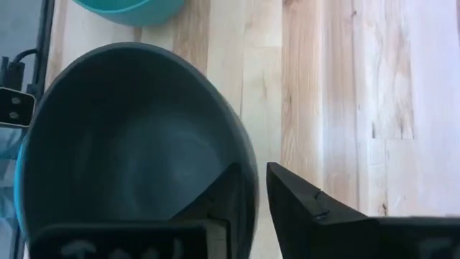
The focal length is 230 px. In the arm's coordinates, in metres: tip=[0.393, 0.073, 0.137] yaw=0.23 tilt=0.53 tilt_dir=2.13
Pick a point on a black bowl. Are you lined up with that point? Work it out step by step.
Black bowl: pixel (129, 158)
Where the gripper would land: (266, 166)
Gap right in the picture ≈ -0.089 m
Gap up in the picture ≈ 0.006 m
Picture right, in the arm's axes = (cos(yaw), sin(yaw)) = (cos(0.23), sin(0.23)) = (0.974, 0.228)
Picture up, in the arm's axes = (-sin(yaw), cos(yaw)) = (-0.228, 0.974)
Move = gap right * picture right + gap up * picture up = -0.089 * (0.974, 0.228) + 0.006 * (-0.228, 0.974) = (-0.088, -0.014) m
New position = tip + move = (0.393, 0.073) + (-0.088, -0.014) = (0.305, 0.059) m
Distance to move = sqrt((-0.088)^2 + (-0.014)^2) = 0.089 m
Lined up (within 0.02 m)? 0.089 >= 0.02, so no
